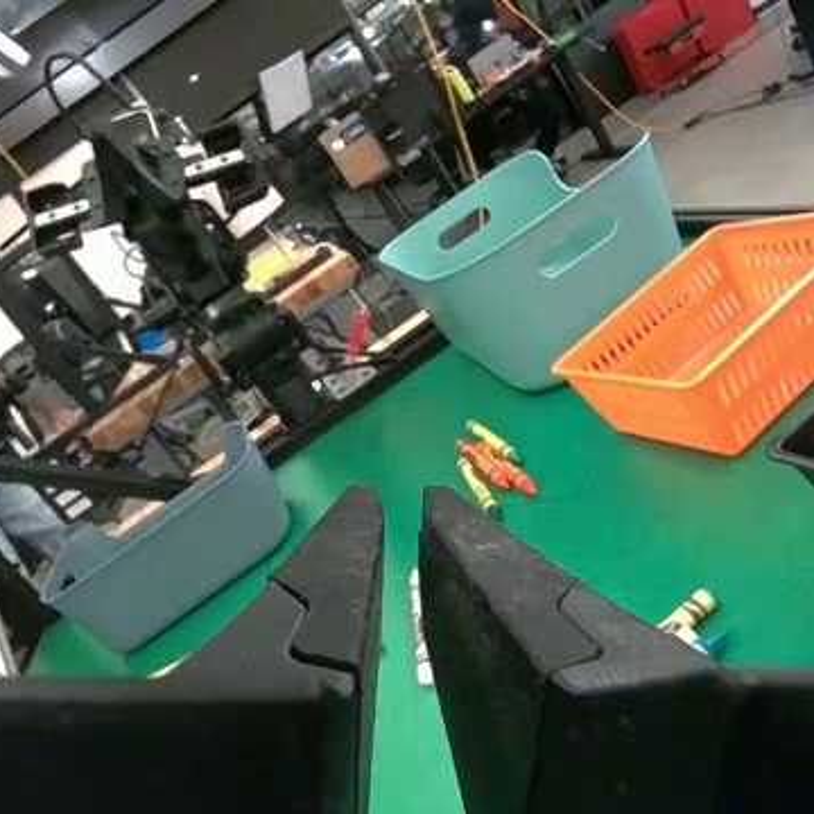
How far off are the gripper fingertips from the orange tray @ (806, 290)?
33 cm
